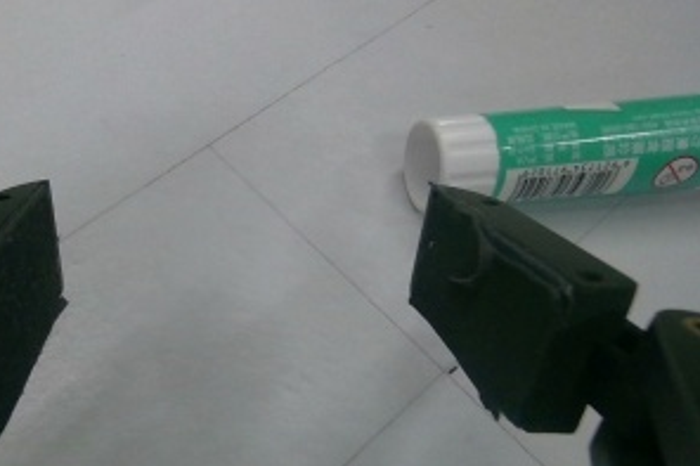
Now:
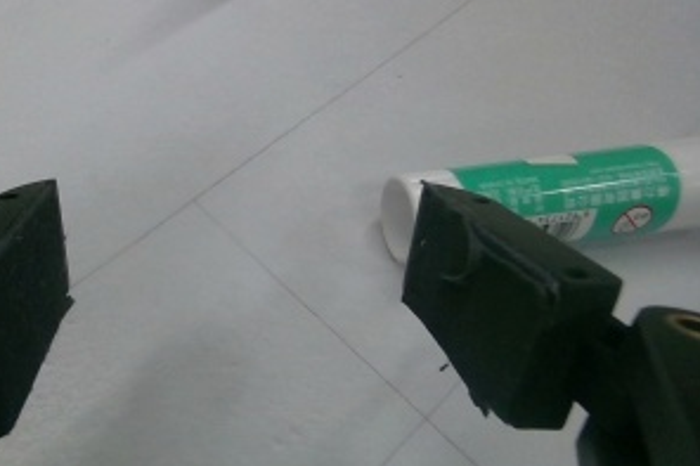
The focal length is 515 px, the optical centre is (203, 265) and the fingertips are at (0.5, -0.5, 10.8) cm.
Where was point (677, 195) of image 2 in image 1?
out of view
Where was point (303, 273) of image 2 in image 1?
[320, 221]
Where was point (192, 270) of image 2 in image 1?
[204, 215]
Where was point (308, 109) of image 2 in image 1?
[331, 57]
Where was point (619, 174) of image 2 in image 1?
[665, 121]
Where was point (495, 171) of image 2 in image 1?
[530, 116]
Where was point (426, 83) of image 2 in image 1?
[458, 33]
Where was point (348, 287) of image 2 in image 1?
[367, 236]
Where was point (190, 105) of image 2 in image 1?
[207, 50]
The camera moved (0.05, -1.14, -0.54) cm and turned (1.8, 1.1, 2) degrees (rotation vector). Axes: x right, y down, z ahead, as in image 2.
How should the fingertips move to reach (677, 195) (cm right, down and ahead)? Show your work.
In image 1: out of view, so can't triangulate
Estimated depth ≈ 13.4 cm
Right of the camera ≈ 12.5 cm
Down from the camera ≈ -1.8 cm
From the fingertips = (right, down, depth) - fingertips = (12.5, -1.8, 13.4) - (0.5, -0.5, 10.8) = (12.0, -1.3, 2.6) cm
Between the fingers? no
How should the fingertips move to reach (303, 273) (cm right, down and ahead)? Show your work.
In image 1: (320, 221)
Lens distortion: small
Without the rotation = (320, 221) rotated by (-1.8, -1.1, -2) degrees = (308, 234)
Shift in y = 234 - 273 = -39 px
Pixels from centre = 234 - 265 = -31 px
Depth = (focal length * move down - pixels from centre * move ahead) / shift = (515 * (-1.14) - (-31) * (-0.54)) / (-39) = (-587.1 - 16.74) / (-39) = -603.84 / (-39) = 15.5 cm
Right of the camera = (x - centre x) * depth / focal length = (303 - 203) * 15.5 / 515 = 3.0 cm
Down from the camera = (y - centre y) * depth / focal length = (273 - 265) * 15.5 / 515 = 0.2 cm
From the fingertips = (right, down, depth) - fingertips = (3.0, 0.2, 15.5) - (0.5, -0.5, 10.8) = (2.5, 0.7, 4.7) cm
Between the fingers? no
